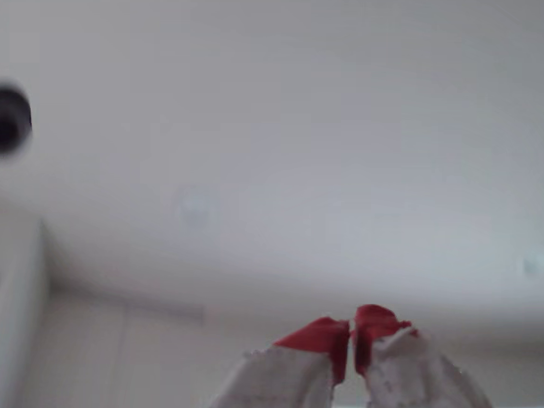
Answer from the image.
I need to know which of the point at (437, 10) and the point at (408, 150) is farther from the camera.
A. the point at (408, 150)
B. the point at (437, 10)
A.
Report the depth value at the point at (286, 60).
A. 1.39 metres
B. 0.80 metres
A.
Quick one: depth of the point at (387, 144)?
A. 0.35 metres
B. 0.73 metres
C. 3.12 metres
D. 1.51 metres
D.
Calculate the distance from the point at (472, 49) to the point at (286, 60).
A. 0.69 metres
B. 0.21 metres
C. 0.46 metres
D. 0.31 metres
C.
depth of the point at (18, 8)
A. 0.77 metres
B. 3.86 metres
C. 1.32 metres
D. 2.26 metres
C.
